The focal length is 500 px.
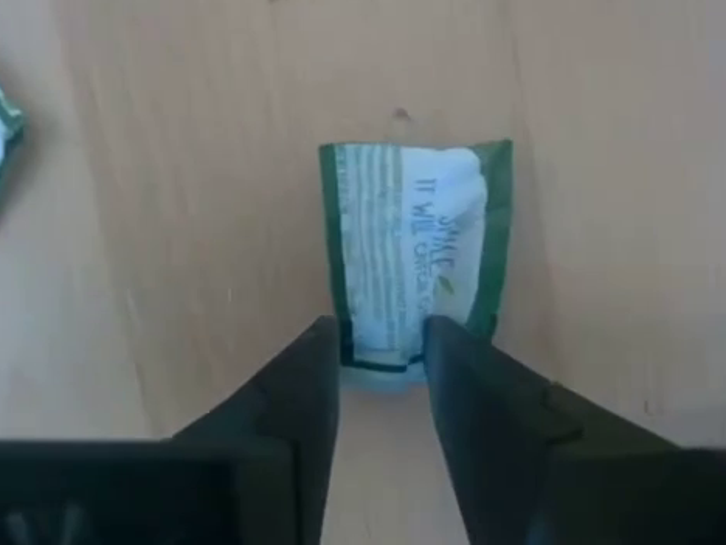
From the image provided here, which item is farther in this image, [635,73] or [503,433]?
[635,73]

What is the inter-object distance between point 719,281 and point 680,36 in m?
0.05

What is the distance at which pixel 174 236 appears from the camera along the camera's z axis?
10.6cm

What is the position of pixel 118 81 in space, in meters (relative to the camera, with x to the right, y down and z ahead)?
(-0.052, -0.041, 0.103)

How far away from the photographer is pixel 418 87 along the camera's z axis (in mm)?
101

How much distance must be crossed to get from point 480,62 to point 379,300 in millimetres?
51

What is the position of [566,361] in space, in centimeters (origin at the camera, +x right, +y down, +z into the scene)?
(4.2, 1.8, 10.6)

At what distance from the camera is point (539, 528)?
6.2 cm

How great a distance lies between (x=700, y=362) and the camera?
0.344 ft

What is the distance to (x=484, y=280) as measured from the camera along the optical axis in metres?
0.10

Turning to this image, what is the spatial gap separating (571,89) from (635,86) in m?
0.01

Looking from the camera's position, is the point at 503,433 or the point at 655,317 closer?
the point at 503,433

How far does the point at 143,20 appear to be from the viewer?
4.00 inches

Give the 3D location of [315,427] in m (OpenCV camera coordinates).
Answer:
(-0.007, 0.021, 0.068)

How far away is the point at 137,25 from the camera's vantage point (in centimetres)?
10.2

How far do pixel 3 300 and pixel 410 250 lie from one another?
93mm

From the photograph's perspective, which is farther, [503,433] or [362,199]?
[362,199]

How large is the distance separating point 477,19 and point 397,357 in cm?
6.8

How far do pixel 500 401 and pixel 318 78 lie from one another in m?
0.07

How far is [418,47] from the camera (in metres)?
0.10

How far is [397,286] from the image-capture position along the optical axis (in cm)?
9.6
